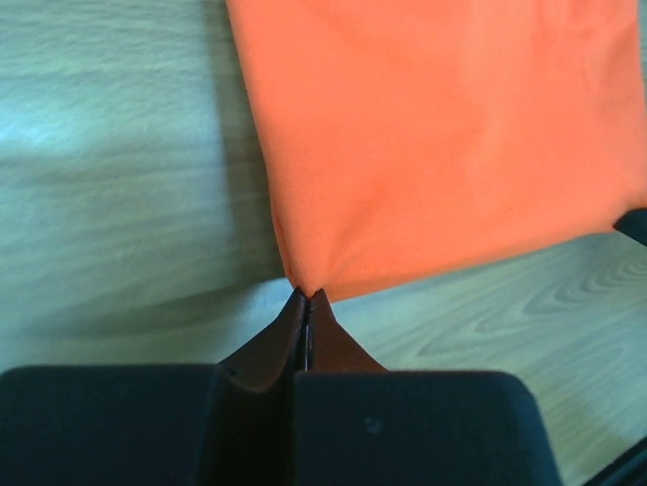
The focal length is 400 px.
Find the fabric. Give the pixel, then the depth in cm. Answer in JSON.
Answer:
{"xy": [435, 142], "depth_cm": 17.4}

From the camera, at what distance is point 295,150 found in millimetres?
142

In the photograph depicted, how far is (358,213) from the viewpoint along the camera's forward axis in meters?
0.154

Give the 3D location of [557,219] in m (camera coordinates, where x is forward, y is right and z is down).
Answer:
(0.212, 0.125, -0.015)

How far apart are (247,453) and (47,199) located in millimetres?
118

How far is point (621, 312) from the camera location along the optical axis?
0.325m

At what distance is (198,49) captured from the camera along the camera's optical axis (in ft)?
0.462

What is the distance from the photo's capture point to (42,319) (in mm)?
131

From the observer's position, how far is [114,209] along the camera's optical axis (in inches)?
5.36

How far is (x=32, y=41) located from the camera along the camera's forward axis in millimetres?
119

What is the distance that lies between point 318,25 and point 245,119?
0.146 ft

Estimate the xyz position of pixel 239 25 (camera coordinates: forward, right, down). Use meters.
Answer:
(0.139, -0.031, -0.078)

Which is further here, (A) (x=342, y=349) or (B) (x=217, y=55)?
(B) (x=217, y=55)

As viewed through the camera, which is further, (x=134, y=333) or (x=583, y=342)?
(x=583, y=342)

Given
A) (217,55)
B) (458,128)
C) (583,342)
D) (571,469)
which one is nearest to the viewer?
(217,55)

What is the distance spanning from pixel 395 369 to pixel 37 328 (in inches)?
6.34

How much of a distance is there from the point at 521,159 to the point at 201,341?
0.576 ft

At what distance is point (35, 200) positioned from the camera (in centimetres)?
12.5
